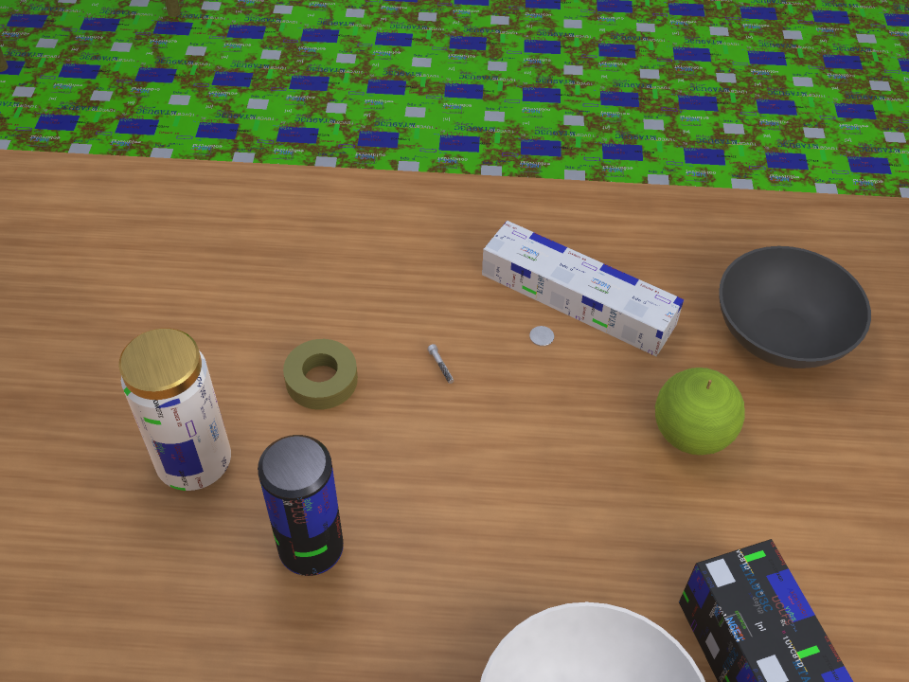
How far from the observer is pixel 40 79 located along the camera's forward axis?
217.5 cm

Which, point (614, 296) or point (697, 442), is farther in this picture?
point (614, 296)

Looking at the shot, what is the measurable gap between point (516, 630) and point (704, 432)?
0.235 metres

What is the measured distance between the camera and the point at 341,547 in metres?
0.852

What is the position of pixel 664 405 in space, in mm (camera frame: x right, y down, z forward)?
(178, 55, 897)

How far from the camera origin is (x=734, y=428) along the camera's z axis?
88.5 centimetres

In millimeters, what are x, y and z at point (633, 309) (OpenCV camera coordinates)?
(165, -29, 976)

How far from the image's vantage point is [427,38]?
227.7 cm

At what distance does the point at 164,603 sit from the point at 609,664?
13.75 inches

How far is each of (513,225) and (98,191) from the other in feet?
1.447

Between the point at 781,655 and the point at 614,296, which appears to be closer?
the point at 781,655

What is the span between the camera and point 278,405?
3.120 feet

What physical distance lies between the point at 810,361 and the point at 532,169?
1168 millimetres

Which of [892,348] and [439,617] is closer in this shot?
[439,617]

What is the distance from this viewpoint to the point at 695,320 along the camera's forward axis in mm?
1019

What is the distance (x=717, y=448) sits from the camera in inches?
35.12

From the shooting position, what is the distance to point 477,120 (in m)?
2.117
